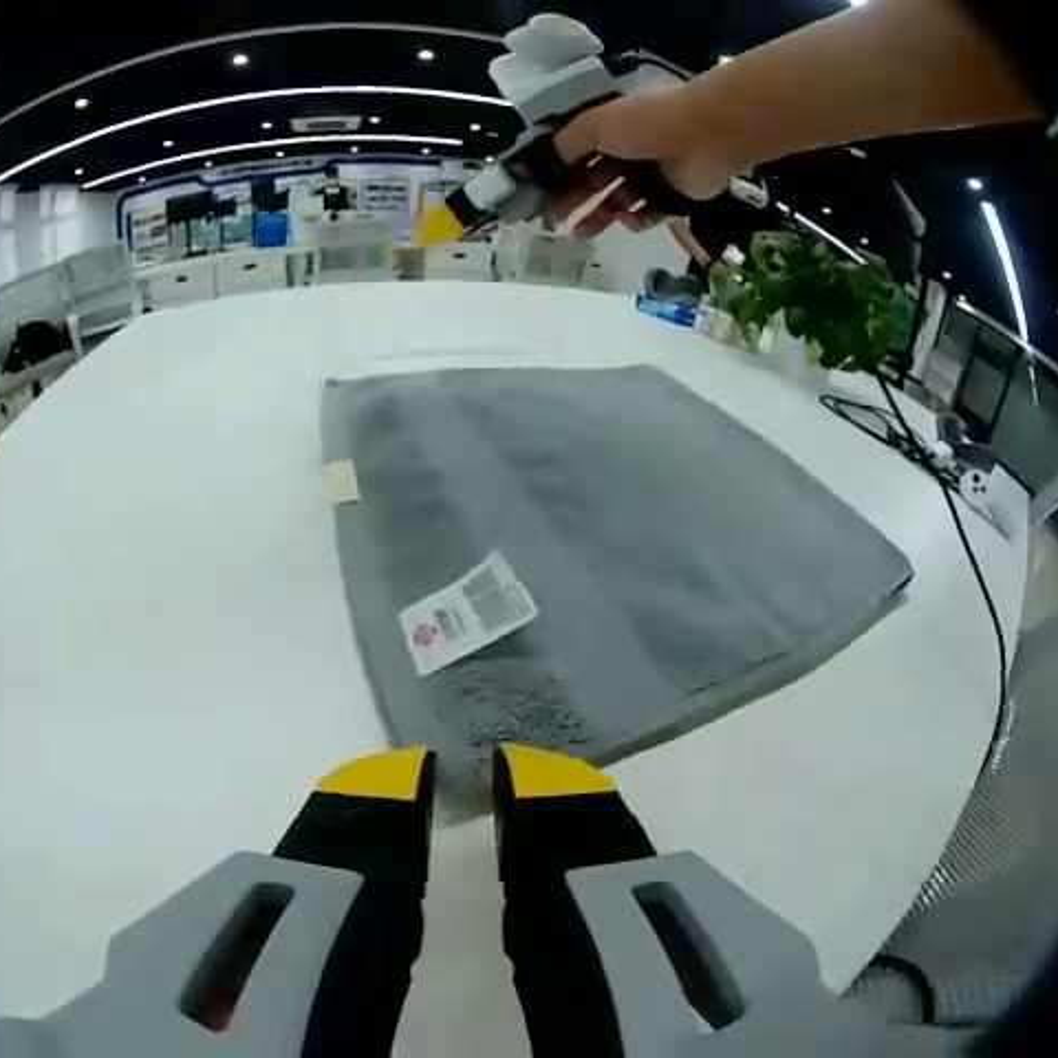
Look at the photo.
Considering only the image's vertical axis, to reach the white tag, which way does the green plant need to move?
down
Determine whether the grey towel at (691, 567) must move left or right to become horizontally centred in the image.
left
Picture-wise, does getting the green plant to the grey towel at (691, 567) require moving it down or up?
down
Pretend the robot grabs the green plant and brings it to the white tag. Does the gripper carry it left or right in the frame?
left
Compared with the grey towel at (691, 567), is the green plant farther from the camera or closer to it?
farther
